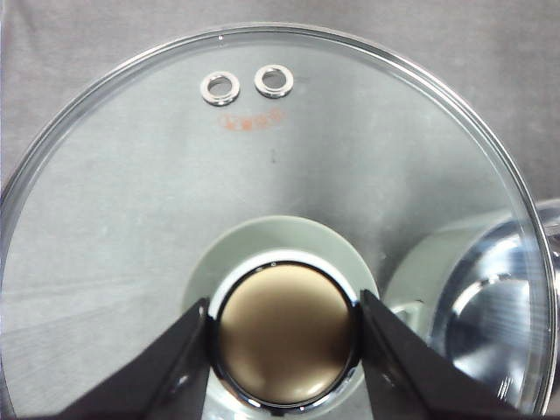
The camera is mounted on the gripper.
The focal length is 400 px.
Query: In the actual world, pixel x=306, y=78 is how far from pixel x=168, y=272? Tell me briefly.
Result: Looks like 266 millimeters.
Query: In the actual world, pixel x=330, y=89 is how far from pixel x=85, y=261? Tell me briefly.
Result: Looks like 325 millimeters.
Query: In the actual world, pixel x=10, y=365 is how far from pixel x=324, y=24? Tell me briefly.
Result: Looks like 497 millimeters.
